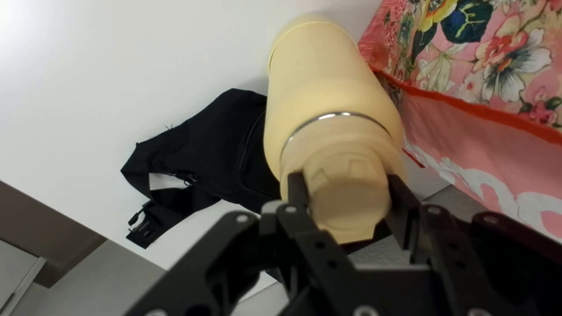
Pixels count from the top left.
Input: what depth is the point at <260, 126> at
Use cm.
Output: The point at <260, 126> sits about 35.3 cm away.
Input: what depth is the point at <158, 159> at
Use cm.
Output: The point at <158, 159> sits about 40.3 cm away.
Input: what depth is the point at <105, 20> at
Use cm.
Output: The point at <105, 20> sits about 33.2 cm away.
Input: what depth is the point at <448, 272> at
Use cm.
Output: The point at <448, 272> sits about 8.4 cm away.
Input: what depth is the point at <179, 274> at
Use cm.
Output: The point at <179, 274> sits about 9.0 cm away.
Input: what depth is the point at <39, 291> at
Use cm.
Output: The point at <39, 291> sits about 179.8 cm away.
